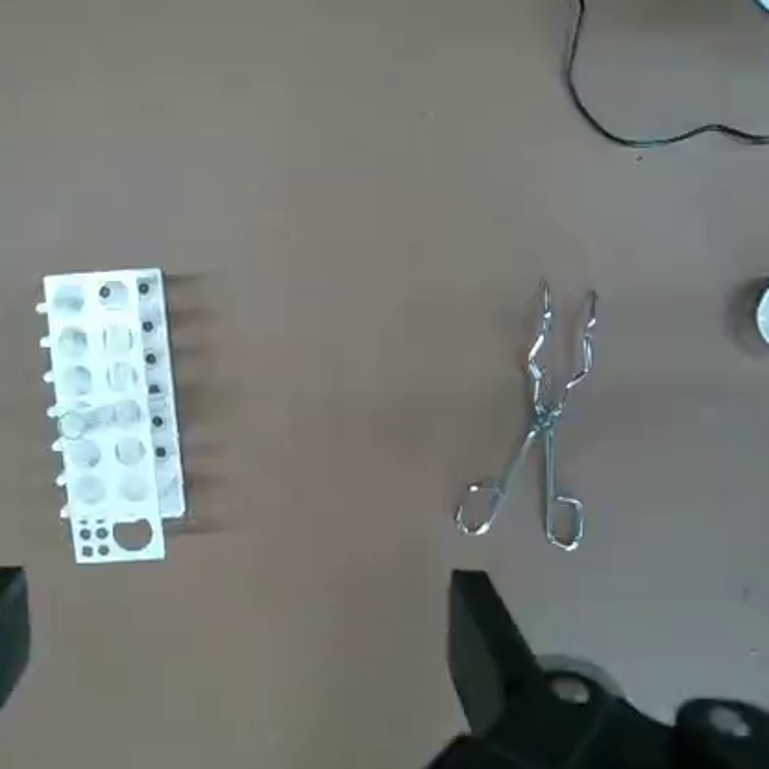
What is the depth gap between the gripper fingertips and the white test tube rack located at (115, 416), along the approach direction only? The forward distance from the fingertips along the approach axis to the white test tube rack located at (115, 416) is 0.377 meters.
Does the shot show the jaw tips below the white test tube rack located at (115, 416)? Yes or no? Yes.
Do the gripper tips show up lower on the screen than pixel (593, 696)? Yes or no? No.
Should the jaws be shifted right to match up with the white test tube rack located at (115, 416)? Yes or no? no
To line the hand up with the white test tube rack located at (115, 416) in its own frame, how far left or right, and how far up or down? To line the gripper up with the white test tube rack located at (115, 416) in its own frame, it should move 0.123 meters left and 0.050 meters down.
